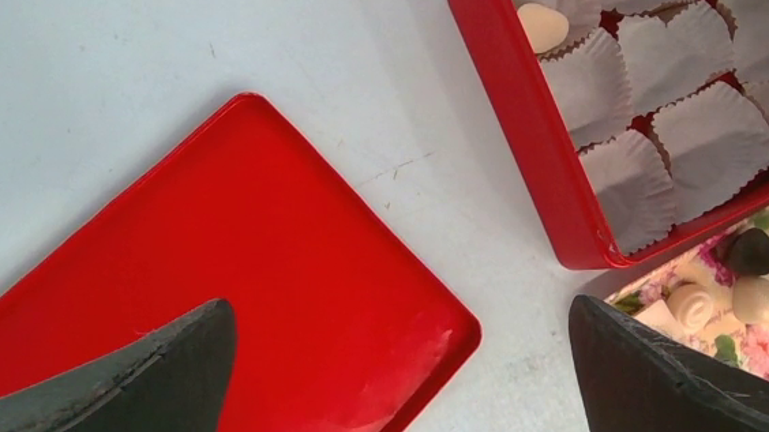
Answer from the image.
**Question:** After flipping this image so left swaps with right, is the red lid on the right or left?
**Answer:** Right

**Question:** Which side of the gripper, left or right, faces toward the red lid in the camera image?
**Answer:** Left

